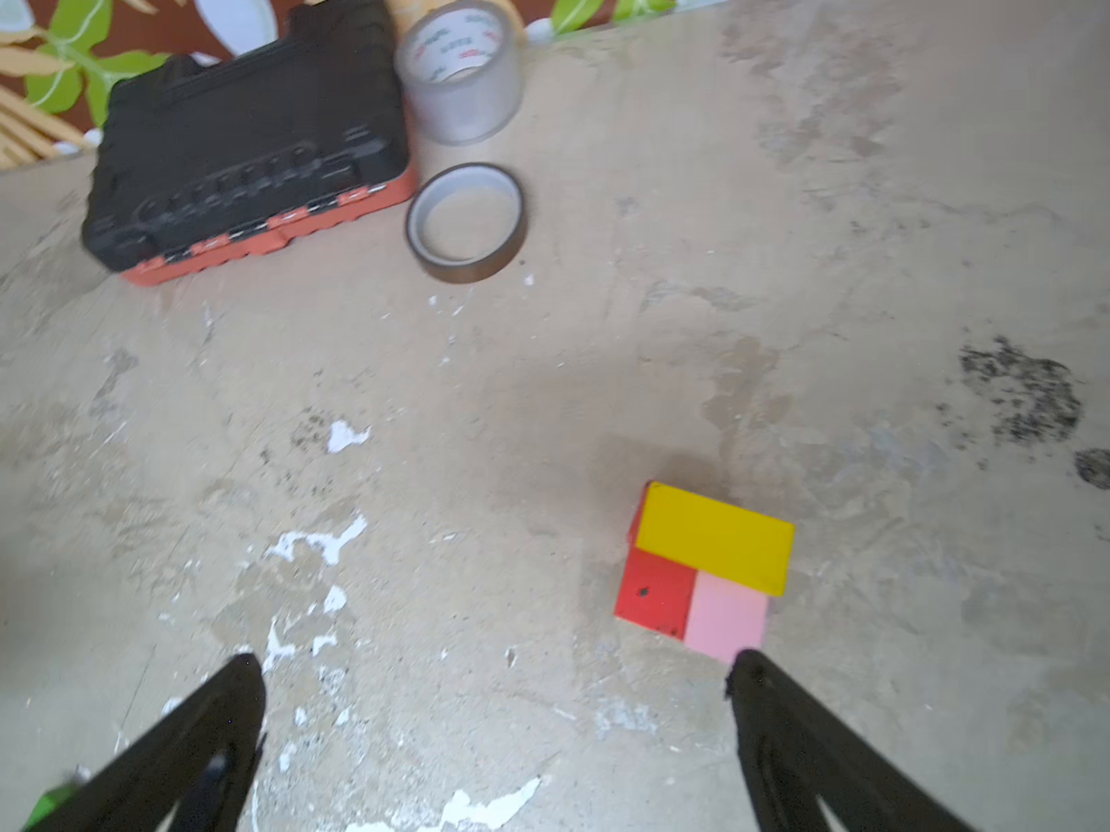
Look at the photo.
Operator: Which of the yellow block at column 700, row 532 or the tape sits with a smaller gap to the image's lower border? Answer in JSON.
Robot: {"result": "the yellow block"}
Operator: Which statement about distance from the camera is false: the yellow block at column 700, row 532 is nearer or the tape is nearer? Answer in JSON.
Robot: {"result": "the tape is nearer"}
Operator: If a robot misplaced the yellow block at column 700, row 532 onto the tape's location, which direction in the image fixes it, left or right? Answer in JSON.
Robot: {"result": "right"}
